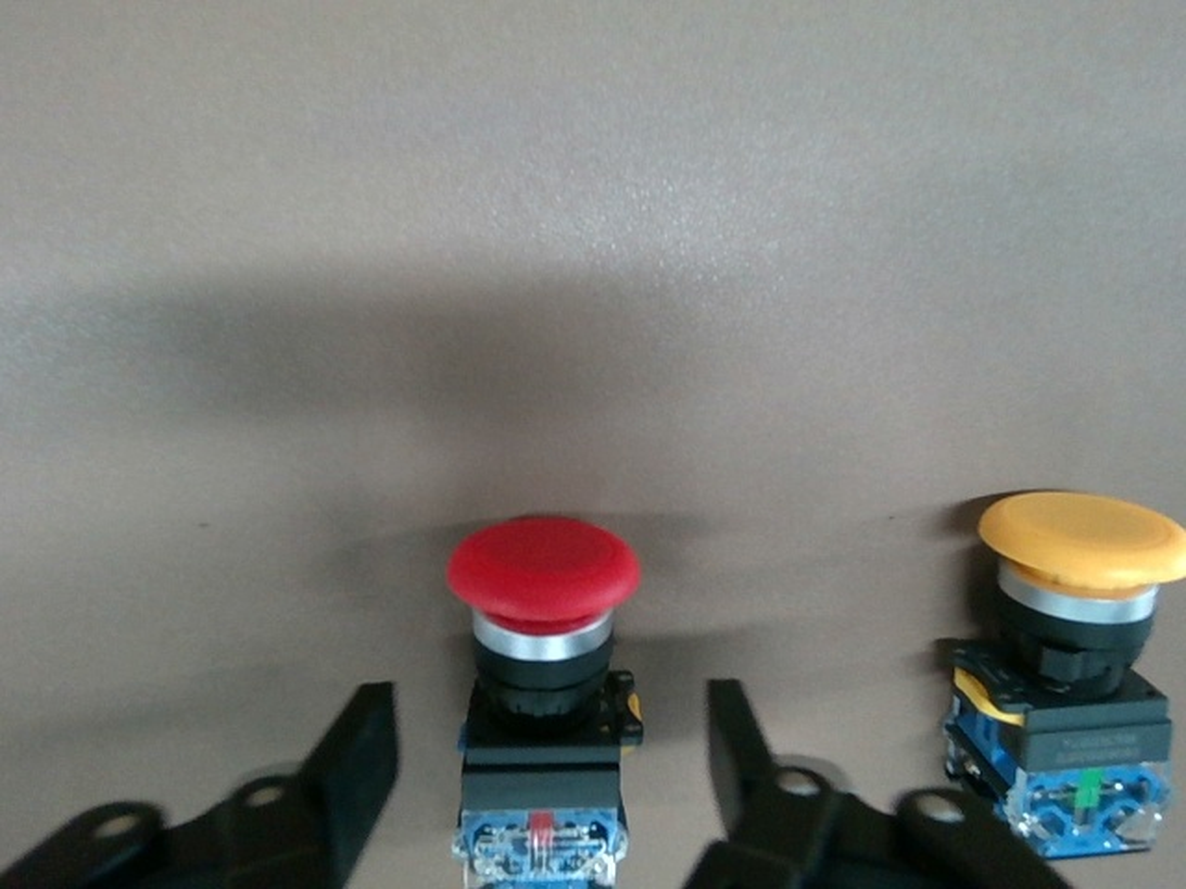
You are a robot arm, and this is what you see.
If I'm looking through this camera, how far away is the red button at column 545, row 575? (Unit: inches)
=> 5.4in
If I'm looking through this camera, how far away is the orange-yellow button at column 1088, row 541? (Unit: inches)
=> 5.7in
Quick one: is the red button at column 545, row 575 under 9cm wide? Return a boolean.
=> true
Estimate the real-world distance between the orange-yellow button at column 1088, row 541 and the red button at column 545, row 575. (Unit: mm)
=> 111mm
